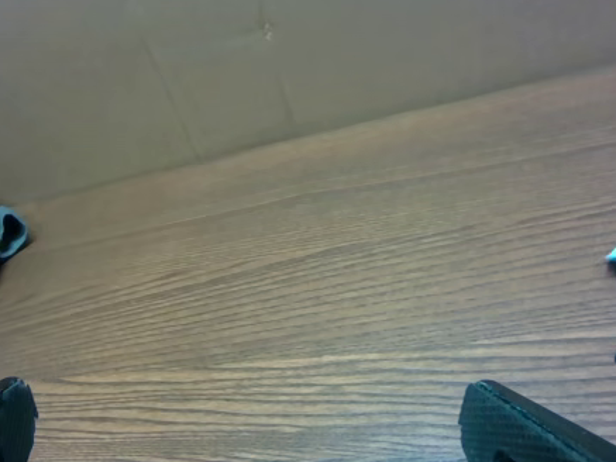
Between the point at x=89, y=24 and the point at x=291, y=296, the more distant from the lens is the point at x=89, y=24.
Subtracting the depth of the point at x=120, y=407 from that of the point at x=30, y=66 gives 10.1 in.
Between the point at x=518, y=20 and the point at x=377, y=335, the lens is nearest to the point at x=377, y=335.
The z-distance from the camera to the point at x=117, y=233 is 21.1 in.
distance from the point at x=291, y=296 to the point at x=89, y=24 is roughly 17.3 in
